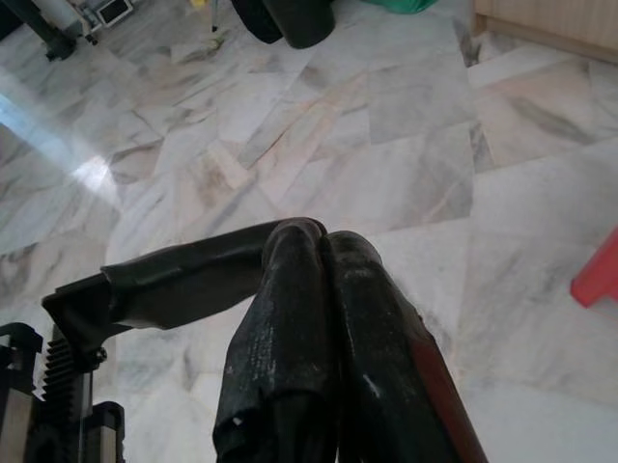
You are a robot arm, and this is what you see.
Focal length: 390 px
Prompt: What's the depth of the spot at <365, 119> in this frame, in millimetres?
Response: Approximately 1296mm

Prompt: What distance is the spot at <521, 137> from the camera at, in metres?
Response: Approximately 1.02m

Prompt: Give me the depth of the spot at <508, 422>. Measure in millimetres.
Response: Approximately 715mm

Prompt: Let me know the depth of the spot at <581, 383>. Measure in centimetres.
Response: Approximately 70cm

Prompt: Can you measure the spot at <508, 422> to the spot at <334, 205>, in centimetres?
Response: Approximately 68cm

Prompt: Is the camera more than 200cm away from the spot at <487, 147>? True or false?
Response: False

